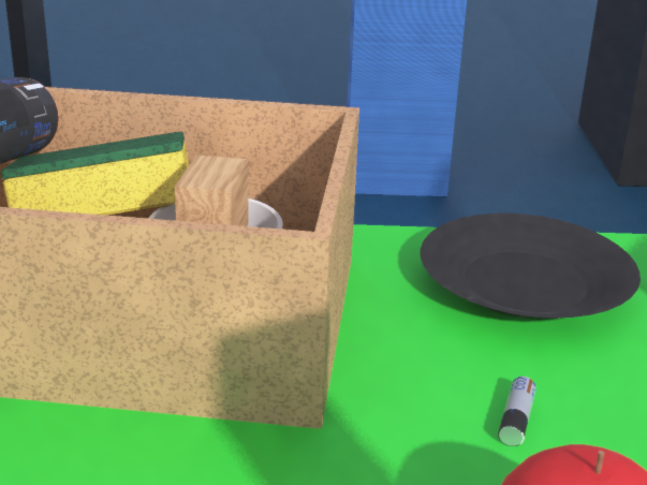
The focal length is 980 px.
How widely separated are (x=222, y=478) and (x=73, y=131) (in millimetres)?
300

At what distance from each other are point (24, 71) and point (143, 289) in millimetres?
1809

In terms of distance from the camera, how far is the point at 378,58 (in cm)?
244.1

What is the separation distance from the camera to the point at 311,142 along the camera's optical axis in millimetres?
681

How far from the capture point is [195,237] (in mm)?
506

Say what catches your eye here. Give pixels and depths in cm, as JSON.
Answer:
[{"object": "sponge", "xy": [99, 176], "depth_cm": 60.4}, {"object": "plate", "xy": [530, 265], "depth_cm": 72.4}, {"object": "battery", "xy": [517, 411], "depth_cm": 55.1}]

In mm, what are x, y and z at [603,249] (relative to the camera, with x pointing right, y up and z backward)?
(206, -5, -723)

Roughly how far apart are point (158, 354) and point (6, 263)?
0.10 m

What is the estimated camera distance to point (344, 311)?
2.184ft

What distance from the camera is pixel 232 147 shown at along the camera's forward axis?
68.9cm

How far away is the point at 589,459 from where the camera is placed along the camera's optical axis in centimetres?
42.1

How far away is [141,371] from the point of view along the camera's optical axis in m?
0.55

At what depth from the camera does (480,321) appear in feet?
2.17

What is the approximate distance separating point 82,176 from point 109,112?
0.10 m

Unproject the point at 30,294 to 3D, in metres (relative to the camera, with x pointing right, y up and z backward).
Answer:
(-0.160, -0.028, -0.533)
